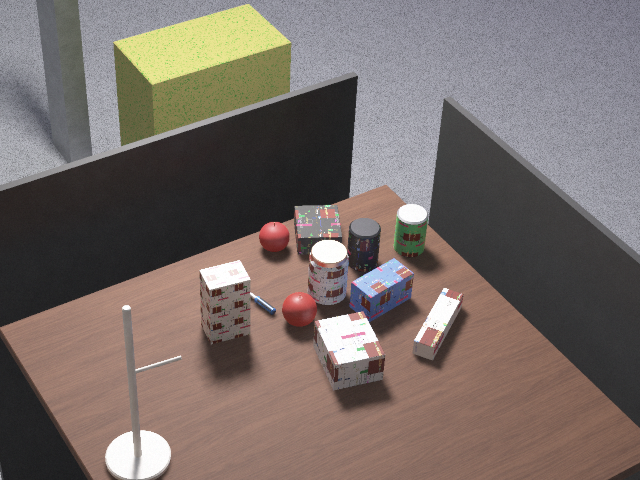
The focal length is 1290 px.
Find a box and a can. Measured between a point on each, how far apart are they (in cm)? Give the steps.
Box: pixel (316, 226), depth ≈ 306.0 cm
Can: pixel (410, 230), depth ≈ 301.0 cm
Offset in the image plane ≈ 22.0 cm
Depth offset = 306.0 - 301.0 = 5.0 cm
Distance = sqrt(offset in the image plane^2 + depth offset^2) = sqrt(22.0^2 + 5.0^2) = 22.6 cm
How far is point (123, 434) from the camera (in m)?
2.605
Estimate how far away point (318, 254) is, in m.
2.869
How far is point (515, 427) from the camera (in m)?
2.679
